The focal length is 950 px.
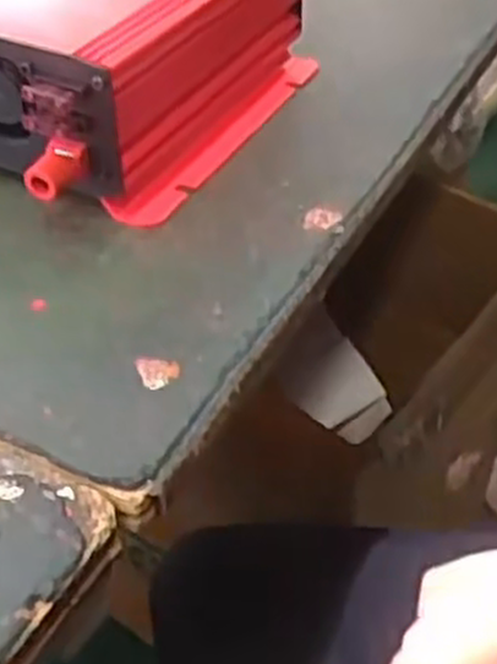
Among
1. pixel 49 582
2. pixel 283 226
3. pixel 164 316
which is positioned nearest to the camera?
pixel 49 582

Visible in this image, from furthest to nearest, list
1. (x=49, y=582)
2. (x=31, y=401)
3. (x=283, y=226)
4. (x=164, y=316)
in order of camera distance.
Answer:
(x=283, y=226) → (x=164, y=316) → (x=31, y=401) → (x=49, y=582)

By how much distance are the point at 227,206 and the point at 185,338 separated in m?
0.08

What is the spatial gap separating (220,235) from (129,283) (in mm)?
44

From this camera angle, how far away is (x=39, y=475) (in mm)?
278

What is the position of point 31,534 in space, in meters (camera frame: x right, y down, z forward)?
(-0.059, 0.055, 0.261)

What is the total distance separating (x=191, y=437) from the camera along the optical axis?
0.953 feet

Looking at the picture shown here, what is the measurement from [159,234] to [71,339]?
0.210 ft

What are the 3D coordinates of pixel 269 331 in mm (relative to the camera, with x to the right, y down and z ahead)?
(7, 0, 326)

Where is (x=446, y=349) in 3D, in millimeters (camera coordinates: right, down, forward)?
(209, 18, 1002)

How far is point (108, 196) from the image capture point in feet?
1.18

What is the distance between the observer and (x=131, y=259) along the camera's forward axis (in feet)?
1.16

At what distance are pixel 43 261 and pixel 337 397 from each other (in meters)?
0.70

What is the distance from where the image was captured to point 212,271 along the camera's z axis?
0.35 meters

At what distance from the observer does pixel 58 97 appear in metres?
0.33

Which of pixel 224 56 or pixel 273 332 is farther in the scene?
pixel 224 56

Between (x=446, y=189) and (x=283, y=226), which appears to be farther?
(x=446, y=189)

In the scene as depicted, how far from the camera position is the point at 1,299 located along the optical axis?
335 millimetres

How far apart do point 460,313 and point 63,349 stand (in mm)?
722

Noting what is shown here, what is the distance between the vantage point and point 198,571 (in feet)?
1.83

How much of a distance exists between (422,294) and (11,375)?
0.71 m

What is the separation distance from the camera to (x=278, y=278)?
347mm
